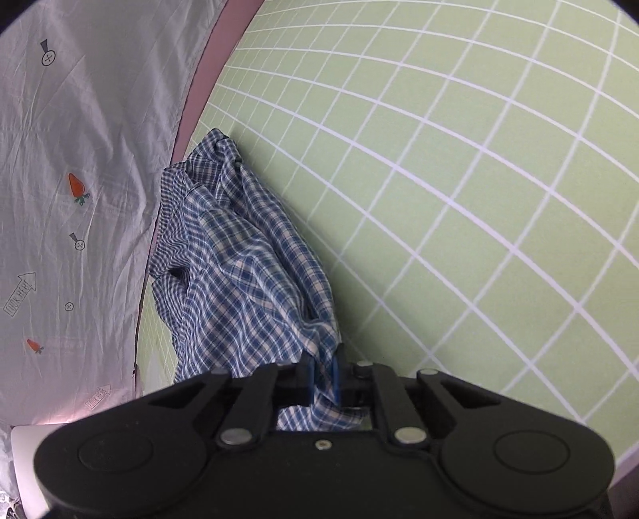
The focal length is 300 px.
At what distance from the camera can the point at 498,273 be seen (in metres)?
0.12

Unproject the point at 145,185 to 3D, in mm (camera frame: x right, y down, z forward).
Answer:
(-358, -180, 492)

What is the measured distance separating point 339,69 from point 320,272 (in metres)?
0.17

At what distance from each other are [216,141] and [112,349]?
2.314 feet

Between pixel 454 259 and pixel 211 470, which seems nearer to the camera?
pixel 211 470

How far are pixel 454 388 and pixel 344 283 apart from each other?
11.3cm

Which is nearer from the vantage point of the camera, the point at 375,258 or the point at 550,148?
the point at 550,148

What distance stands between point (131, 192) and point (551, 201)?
63.4 cm

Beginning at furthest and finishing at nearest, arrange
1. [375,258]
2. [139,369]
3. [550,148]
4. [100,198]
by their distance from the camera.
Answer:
[139,369]
[100,198]
[375,258]
[550,148]

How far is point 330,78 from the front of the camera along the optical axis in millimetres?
207

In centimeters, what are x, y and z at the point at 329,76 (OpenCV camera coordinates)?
(0.2, -16.5, 20.8)

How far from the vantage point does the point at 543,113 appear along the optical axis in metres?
0.10

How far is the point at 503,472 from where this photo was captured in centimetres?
3.9

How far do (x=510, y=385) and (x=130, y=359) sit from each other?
91.5 cm

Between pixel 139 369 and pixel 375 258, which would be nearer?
pixel 375 258

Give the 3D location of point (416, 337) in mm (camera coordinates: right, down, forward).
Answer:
(47, 32, 149)

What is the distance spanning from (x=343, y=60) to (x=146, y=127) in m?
0.44

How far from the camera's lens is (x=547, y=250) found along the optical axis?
0.10 meters

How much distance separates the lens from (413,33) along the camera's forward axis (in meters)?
0.15

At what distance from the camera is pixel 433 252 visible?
14.5 cm

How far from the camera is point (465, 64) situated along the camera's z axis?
0.410ft

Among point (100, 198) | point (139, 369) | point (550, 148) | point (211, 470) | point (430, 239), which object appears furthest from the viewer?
point (139, 369)

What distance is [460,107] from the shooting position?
0.13m
